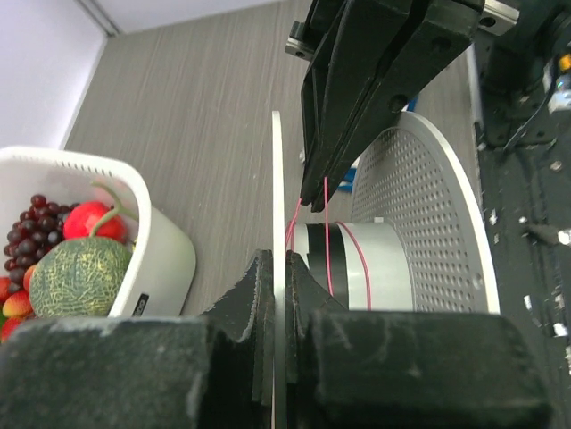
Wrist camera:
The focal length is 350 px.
Tell me which of the point at (285,303) and the point at (158,84) sits nearer to the lens.
Answer: the point at (285,303)
Tell me how far it is between the point at (32,53) and the point at (285,303).
Answer: around 795mm
Quick one: depth of the point at (427,301)?
Answer: around 145mm
Please identify which of the point at (283,286) and the point at (118,42) is nearest the camera.
Answer: the point at (283,286)
What depth would a depth sensor at the camera report for the point at (507,79)?
Answer: around 409mm
